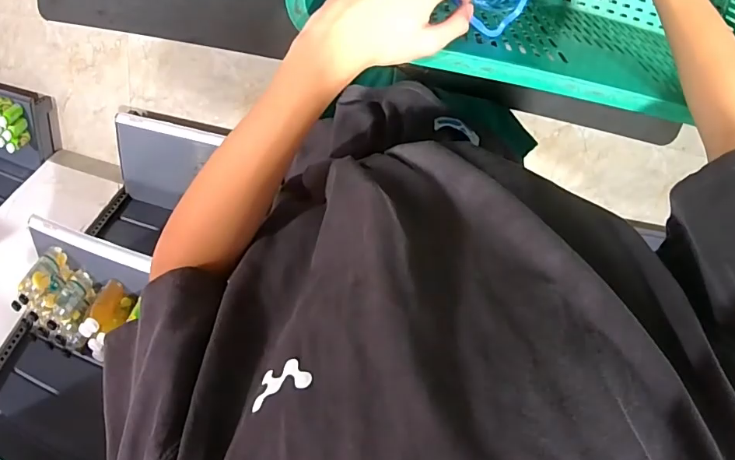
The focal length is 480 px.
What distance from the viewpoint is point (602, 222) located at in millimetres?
341

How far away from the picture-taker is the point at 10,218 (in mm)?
1379

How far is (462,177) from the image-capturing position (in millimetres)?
379

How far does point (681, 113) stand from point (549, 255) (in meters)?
0.219

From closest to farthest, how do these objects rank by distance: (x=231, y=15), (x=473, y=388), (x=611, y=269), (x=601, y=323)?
(x=473, y=388), (x=601, y=323), (x=611, y=269), (x=231, y=15)

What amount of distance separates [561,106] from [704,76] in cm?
38.5

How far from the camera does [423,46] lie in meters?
0.341

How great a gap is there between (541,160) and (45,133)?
196.5 cm

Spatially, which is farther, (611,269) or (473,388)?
(611,269)

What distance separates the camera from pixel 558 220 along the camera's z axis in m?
0.360

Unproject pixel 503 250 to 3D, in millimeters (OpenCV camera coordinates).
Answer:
(91, 16, 315)

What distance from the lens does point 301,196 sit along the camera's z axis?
460 millimetres

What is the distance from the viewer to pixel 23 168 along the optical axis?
1611mm

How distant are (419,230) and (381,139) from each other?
17.8 centimetres

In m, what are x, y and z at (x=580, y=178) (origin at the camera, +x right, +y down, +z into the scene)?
(0.770, -0.166, 1.614)

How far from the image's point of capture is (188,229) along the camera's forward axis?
370 mm

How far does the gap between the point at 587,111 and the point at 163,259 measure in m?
0.629

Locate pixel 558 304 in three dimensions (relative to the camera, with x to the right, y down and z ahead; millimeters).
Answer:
(111, 48, 266)

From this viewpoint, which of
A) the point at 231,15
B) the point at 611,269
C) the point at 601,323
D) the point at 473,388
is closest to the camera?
the point at 473,388

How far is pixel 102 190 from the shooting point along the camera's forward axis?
164.8 centimetres

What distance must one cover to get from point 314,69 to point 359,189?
9.5cm

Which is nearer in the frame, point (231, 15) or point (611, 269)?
point (611, 269)
